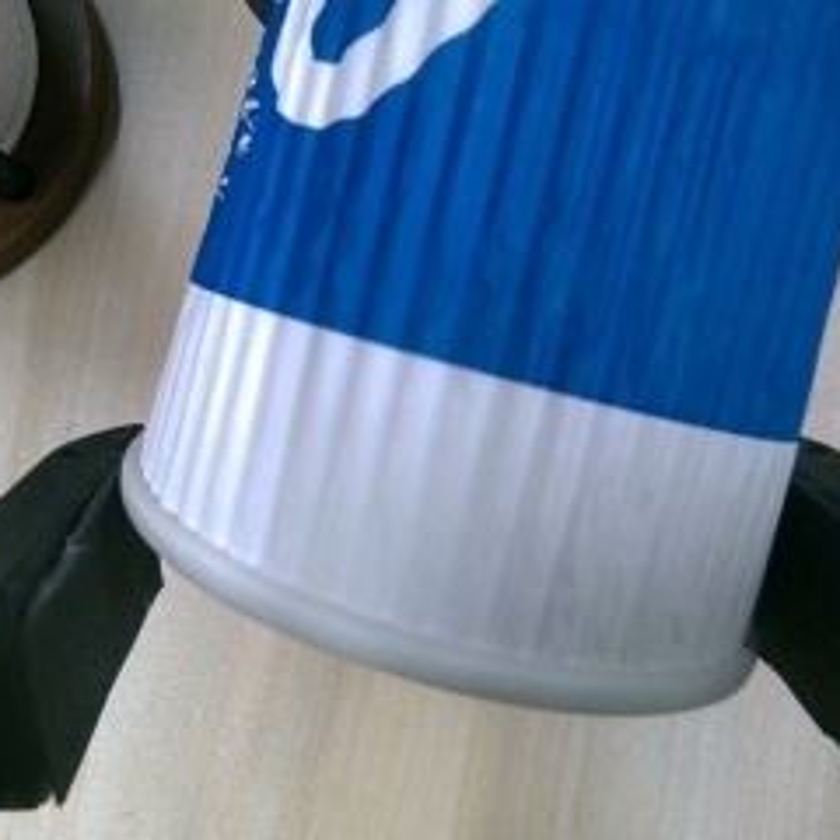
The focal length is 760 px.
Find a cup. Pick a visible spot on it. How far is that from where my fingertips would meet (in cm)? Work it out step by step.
Where the fingertips would meet: pixel (426, 470), depth ≈ 11.4 cm
Cup: pixel (460, 463), depth ≈ 5.7 cm
Forward = object depth - fingertip depth = 5.7 - 11.4 = -5.7 cm
Right of the fingertips ≈ -0.2 cm
Down from the fingertips ≈ -0.4 cm
Total distance = √(forward² + right² + down²) = √((-5.7)² + (-0.2)² + (-0.4)²) = 5.7 cm
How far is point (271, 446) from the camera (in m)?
0.060
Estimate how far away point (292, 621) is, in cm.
6.1
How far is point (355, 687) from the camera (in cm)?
16.9
